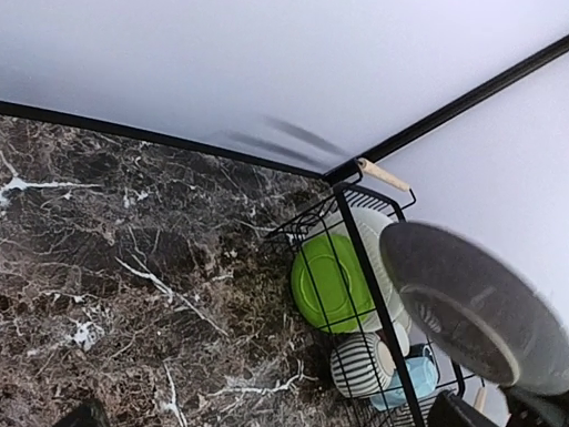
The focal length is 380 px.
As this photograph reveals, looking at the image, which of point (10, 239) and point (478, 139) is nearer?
point (10, 239)

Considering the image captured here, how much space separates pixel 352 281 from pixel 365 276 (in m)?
0.03

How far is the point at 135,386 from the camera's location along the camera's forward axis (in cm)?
32.3

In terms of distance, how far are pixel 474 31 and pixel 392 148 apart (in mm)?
399

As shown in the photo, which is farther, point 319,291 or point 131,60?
point 319,291

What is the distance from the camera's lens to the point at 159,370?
0.35m

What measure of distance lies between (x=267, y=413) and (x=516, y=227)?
683 millimetres

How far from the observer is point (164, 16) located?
34.7 cm

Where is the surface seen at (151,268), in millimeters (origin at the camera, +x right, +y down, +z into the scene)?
(-149, 62, 407)

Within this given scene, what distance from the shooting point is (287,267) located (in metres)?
0.64

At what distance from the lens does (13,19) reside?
25.8 cm

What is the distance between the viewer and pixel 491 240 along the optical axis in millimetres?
801

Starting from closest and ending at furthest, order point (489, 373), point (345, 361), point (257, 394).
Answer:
point (489, 373) < point (257, 394) < point (345, 361)

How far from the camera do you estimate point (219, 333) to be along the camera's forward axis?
1.457 feet

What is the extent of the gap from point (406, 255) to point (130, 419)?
28.4 cm

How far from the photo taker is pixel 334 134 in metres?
0.80

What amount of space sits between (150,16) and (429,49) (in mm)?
474

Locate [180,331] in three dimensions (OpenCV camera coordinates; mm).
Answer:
(-115, 131, 400)

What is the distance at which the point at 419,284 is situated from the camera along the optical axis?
0.25 metres

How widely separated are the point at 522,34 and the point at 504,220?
0.42 m

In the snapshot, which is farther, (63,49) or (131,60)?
(131,60)

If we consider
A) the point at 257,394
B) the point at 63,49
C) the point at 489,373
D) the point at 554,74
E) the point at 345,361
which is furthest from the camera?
the point at 554,74

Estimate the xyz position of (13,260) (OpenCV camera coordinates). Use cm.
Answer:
(-24.1, 4.1, 27.8)
